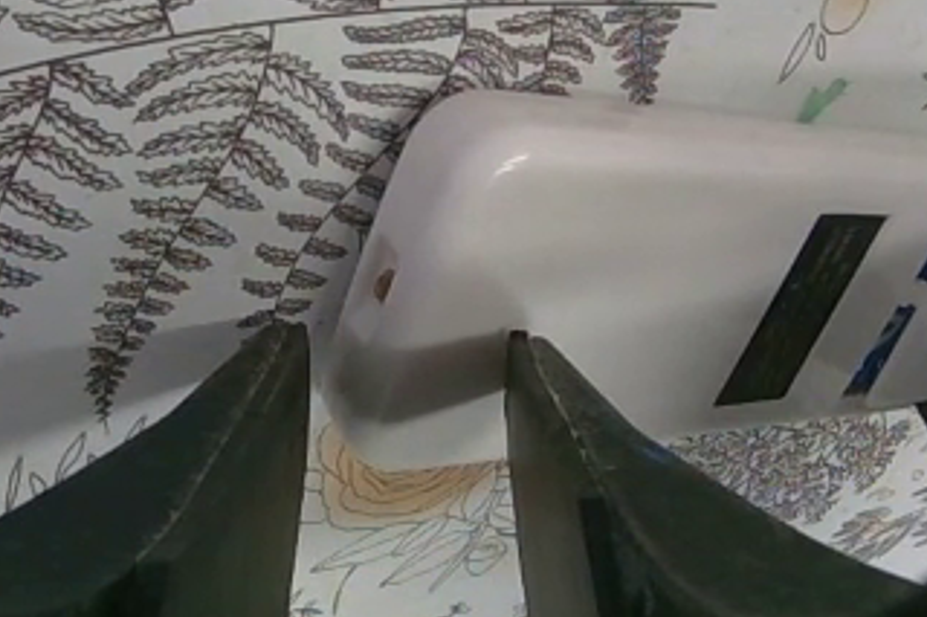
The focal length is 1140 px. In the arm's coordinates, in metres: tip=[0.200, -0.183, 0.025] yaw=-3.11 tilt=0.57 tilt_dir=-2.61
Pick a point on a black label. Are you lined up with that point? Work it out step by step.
Black label: pixel (838, 238)
Going straight down, the gripper lands at: (404, 356)
Offset right in the image ≈ 0.070 m
Offset up in the image ≈ 0.000 m
Image right, in the arm's axes = (cos(yaw), sin(yaw)) = (cos(-3.11), sin(-3.11)) = (-1.000, -0.032)
Image up, in the arm's axes = (-sin(yaw), cos(yaw)) = (0.032, -1.000)
Move = offset right × image right + offset up × image up = 0.070 × (-1.000, -0.032) + 0.000 × (0.032, -1.000) = (-0.070, -0.002) m
New position = tip + move = (0.200, -0.183) + (-0.070, -0.002) = (0.130, -0.185) m
Distance to move = √((-0.070)² + (-0.002)²) = 0.070 m
Lined up (within 0.02 m)? 0.070 ≥ 0.02, so no
